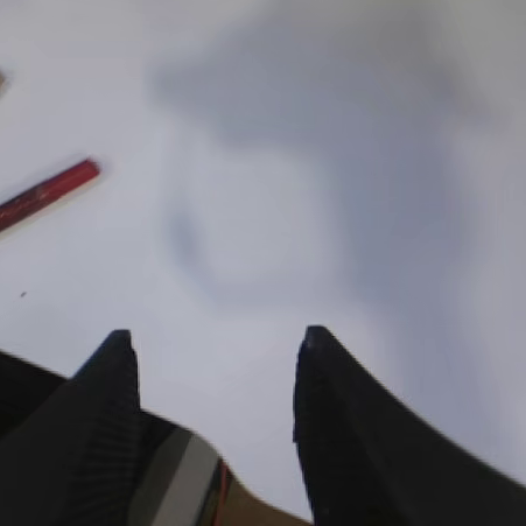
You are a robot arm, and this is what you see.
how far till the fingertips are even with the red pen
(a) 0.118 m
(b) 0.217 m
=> b
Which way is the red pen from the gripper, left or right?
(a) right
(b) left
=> b
